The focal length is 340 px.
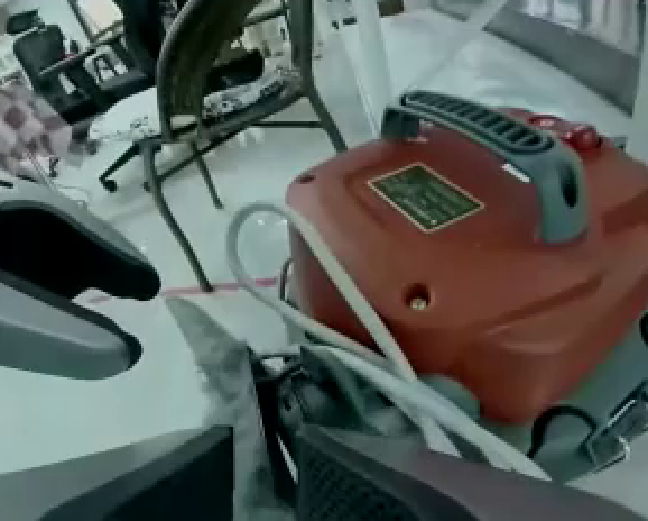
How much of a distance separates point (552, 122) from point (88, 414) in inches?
35.16

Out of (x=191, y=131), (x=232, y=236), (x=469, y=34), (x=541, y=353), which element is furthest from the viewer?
(x=191, y=131)

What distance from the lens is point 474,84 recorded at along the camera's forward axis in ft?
2.840

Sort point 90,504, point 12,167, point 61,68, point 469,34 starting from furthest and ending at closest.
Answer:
point 61,68
point 12,167
point 469,34
point 90,504

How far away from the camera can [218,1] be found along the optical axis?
36.6cm

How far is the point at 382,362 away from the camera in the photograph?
15.4 centimetres

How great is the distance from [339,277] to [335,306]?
0.026 meters

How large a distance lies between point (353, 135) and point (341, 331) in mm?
1075

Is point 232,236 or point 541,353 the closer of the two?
point 541,353

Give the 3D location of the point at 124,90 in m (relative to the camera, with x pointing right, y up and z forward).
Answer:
(-0.755, 0.666, 1.091)

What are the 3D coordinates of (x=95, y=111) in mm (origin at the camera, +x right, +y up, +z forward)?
(-898, 607, 1102)

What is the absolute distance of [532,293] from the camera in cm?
13.8

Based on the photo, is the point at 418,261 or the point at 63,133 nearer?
the point at 418,261

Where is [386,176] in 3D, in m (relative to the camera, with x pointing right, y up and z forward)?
(0.041, 0.053, 0.214)

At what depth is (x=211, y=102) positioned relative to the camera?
0.516 meters

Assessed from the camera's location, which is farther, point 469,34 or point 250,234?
point 250,234

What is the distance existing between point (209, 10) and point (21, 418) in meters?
0.984

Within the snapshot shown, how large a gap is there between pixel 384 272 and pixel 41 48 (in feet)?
8.763

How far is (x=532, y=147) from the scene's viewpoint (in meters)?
0.141

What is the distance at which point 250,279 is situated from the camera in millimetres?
195

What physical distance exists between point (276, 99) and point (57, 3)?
5.482m

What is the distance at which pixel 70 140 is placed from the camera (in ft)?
3.250

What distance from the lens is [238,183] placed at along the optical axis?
1.141 meters
